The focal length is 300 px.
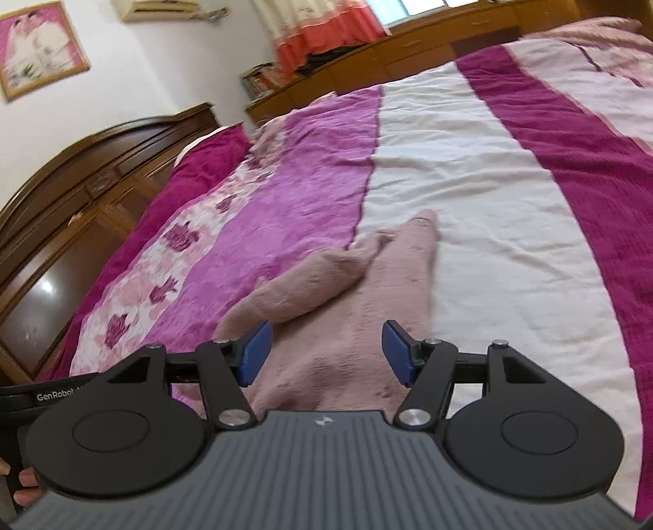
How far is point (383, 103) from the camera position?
0.86 m

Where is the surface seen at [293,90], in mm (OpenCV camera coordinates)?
(-252, -1303, 2159)

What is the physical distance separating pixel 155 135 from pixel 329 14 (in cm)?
165.5

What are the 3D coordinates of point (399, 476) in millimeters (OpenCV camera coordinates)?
(12, 36, 39)

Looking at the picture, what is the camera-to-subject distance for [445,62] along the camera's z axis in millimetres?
1737

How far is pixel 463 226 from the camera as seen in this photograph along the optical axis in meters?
0.33

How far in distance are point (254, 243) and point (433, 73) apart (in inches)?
32.09

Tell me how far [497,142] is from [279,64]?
95.54 inches

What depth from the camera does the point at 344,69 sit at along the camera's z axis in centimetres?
197.3

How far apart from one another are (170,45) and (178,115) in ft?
2.43

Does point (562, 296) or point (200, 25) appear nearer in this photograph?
point (562, 296)

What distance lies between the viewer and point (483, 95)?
61.3cm

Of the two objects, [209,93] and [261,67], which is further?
[261,67]

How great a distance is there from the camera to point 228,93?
2.21m

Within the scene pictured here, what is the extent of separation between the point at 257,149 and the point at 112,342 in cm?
101.2

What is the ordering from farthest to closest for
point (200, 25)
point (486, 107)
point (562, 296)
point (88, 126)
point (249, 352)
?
1. point (200, 25)
2. point (88, 126)
3. point (486, 107)
4. point (562, 296)
5. point (249, 352)

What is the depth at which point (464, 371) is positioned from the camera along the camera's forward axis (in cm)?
8.1

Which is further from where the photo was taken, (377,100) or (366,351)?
(377,100)

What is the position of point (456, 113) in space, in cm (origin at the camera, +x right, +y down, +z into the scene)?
(29.1, -31.5, 58.2)

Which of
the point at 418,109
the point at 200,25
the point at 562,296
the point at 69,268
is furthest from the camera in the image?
the point at 200,25

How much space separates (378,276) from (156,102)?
75.48 inches

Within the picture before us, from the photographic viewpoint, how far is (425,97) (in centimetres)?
75.1

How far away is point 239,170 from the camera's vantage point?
1.20 meters
